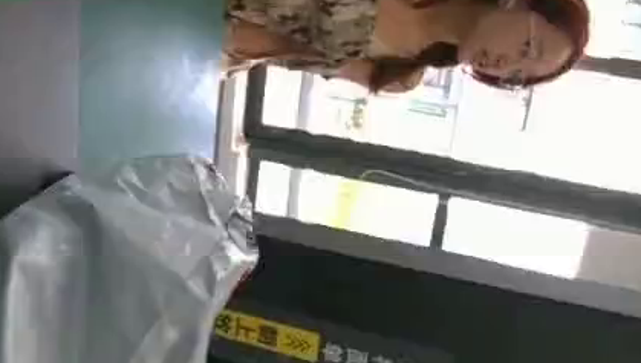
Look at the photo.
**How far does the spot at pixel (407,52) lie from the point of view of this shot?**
Around 1.14 metres

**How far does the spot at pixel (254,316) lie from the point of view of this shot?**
Around 0.43 metres

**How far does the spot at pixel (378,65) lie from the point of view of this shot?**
Around 1.17 metres

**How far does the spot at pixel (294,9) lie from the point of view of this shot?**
Around 1.13 metres

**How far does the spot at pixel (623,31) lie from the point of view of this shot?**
Around 2.10 metres

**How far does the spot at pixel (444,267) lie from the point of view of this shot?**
Around 0.40 metres

